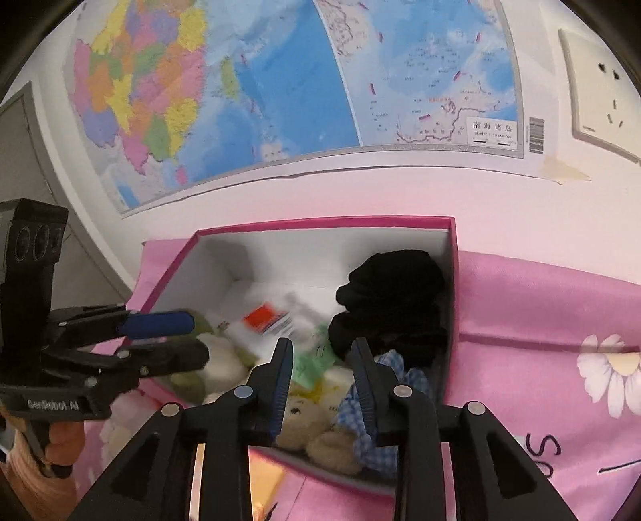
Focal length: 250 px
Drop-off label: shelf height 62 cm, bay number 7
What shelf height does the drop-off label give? 62 cm
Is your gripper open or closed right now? It's open.
In this picture, how far from the camera is the large coloured wall map at x=256, y=88? Answer in inches. Answer in a sentence. The range from the camera to the large coloured wall map at x=256, y=88 is 6.5 in.
How far is the crumpled black cloth at x=393, y=304 from me, looking through this camera? Answer in inches. Answer in a sentence. Along the camera's viewing axis, the crumpled black cloth at x=393, y=304 is 7.5 in out.
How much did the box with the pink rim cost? I can't tell from a photo.
depth of the spot at pixel x=356, y=322
Answer in inches. Answer in a sentence. The spot at pixel x=356, y=322 is at a depth of 7.9 in.
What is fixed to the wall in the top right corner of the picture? It's a pale electrical wall socket.
